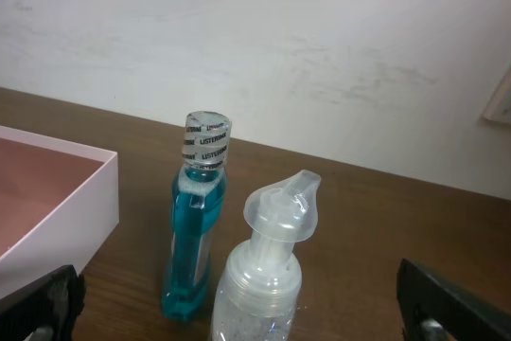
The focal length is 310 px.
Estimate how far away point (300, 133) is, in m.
0.597
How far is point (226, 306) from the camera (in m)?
0.160
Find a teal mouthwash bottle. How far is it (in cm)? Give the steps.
Location: (201, 179)
Edge pixels: (172, 211), (216, 219)
Apparent size = √((216 - 172)² + (219 - 211)²) = 45 px
Real size ≈ 3.2 cm
Depth = focal length · real size / apparent size = 310 · 3.2 / 45 = 22.0 cm
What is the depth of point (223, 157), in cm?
21.7
